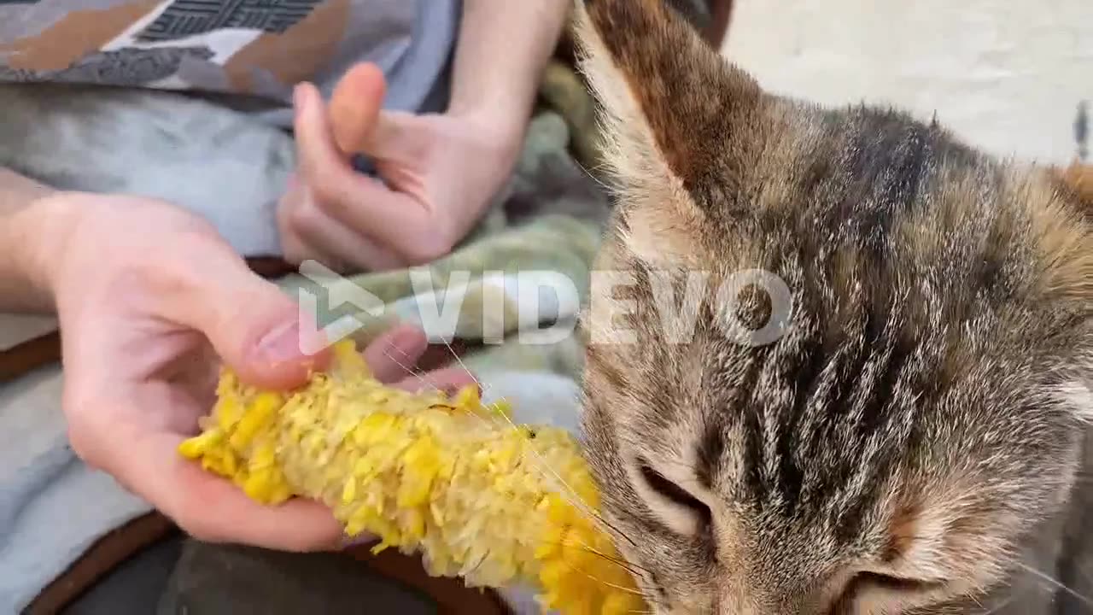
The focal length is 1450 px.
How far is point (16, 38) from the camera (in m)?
0.440
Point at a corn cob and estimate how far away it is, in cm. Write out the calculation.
Position in the image: (425, 479)
Opposite edges: (219, 401), (632, 578)
Size in the image = √((632 − 219)² + (578 − 401)²) = 449 px
Actual size ≈ 11.5 cm
Distance from the camera = focal length × actual size / size in the image = 1450 × 11.5 / 449 = 37.1 cm
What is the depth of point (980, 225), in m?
0.365
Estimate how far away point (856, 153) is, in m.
0.382
